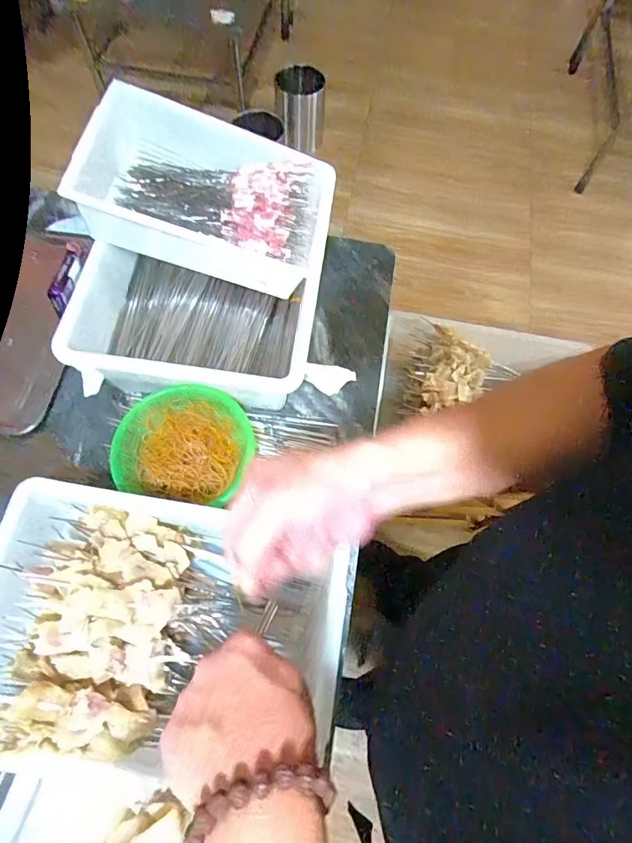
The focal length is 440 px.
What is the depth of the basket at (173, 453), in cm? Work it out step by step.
Edges: (109, 446), (256, 446)
Physical span ≈ 21.4 cm
Span in pixels = 256 − 109 = 147 px
Distance from the camera = focal length × physical span ÷ span in pixels = 440 × 21.4 ÷ 147 = 64.1 cm
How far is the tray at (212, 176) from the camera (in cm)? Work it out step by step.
Edges: (81, 133), (327, 234)
Physical span ≈ 39.8 cm
Span in pixels = √((327 − 81)² + (234 − 133)²) = 266 px
Distance from the camera = focal length × physical span ÷ span in pixels = 440 × 39.8 ÷ 266 = 65.8 cm
